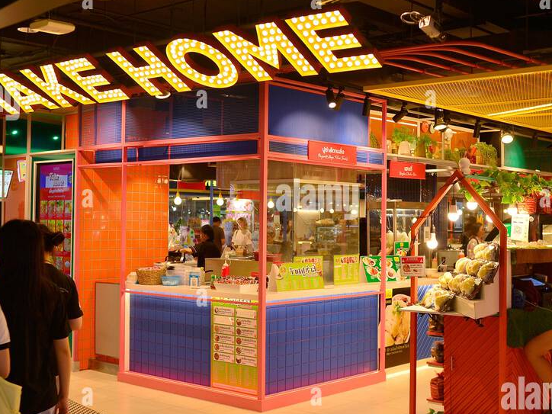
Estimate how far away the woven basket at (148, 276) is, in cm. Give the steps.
Edges: (135, 273), (164, 273)
Real span ≈ 33.2 cm
Span in the image = 164 - 135 = 29 px
Focal length ≈ 740 px
Distance = focal length · real span / span in the image = 740 · 33.2 / 29 = 847.2 cm
